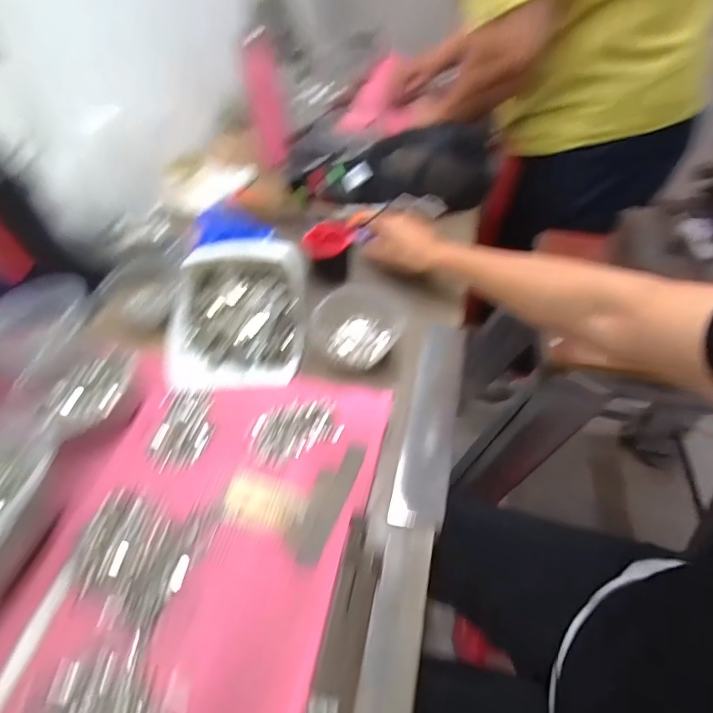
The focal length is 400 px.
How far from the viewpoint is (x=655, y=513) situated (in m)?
1.055

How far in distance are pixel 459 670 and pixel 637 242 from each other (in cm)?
61.1

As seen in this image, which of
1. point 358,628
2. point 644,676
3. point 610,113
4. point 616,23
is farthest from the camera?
point 610,113

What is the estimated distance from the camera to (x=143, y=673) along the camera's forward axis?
0.968 ft

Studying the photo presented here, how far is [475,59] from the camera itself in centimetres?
60.4

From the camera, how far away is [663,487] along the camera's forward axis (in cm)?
107.0

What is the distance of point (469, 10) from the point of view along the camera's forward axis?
83.8cm

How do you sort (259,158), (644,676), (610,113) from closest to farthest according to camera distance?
(644,676) < (610,113) < (259,158)

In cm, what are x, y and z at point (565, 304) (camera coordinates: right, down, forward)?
(21.8, -5.4, 42.0)

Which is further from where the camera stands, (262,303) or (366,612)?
(262,303)

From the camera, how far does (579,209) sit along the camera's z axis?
0.758 meters

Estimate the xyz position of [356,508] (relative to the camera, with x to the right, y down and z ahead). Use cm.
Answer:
(0.0, 13.8, 36.7)

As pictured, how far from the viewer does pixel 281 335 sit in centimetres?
48.0

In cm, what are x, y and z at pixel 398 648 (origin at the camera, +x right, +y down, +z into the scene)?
(3.4, 23.3, 32.2)

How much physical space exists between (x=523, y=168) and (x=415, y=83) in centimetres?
53.6

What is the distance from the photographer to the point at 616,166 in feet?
2.240

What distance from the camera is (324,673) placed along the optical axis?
11.15 inches

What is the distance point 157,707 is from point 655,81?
939 millimetres

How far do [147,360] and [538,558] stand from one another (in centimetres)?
51.5

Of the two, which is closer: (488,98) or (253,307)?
(253,307)

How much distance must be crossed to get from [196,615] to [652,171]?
0.879 metres

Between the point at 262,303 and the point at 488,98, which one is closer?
the point at 262,303

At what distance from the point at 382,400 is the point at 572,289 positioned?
0.227m
